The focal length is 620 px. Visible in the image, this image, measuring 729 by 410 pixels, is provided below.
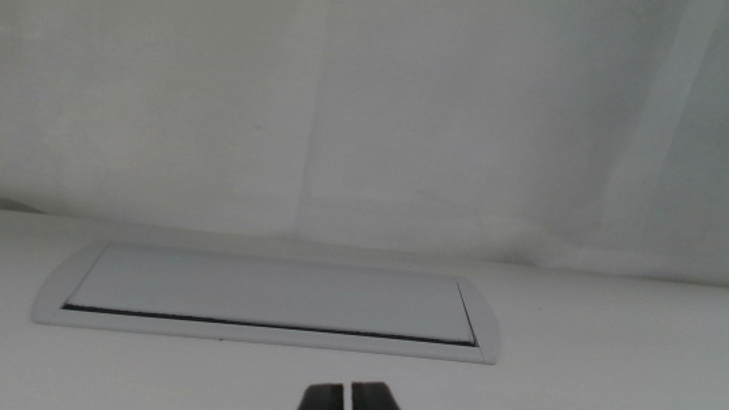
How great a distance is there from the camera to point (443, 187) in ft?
1.81

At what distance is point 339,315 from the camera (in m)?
0.46

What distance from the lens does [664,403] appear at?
0.41 metres

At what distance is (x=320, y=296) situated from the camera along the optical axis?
48.0 centimetres

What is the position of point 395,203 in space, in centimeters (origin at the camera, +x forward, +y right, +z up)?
(55.7, 2.8, 0.1)

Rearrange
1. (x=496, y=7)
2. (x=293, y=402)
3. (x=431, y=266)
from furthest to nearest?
(x=431, y=266), (x=496, y=7), (x=293, y=402)

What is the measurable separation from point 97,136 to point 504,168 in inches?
13.87

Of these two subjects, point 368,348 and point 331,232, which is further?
point 331,232

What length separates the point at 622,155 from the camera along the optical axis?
54.3 centimetres

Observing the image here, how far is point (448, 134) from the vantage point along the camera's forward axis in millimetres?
526

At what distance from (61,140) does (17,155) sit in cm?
4.5

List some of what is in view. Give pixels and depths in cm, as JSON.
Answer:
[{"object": "flat white panel", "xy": [273, 305], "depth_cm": 46.0}, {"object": "pale curtain", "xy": [368, 98], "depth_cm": 50.9}]

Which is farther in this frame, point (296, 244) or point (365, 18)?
point (296, 244)

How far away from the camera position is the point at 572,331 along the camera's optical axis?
1.583 feet

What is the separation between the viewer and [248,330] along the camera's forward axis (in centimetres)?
42.9

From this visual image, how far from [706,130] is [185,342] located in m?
0.46

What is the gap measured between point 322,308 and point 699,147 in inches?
14.27

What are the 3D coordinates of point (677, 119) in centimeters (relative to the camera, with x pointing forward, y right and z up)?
(53.0, 27.1, 7.4)
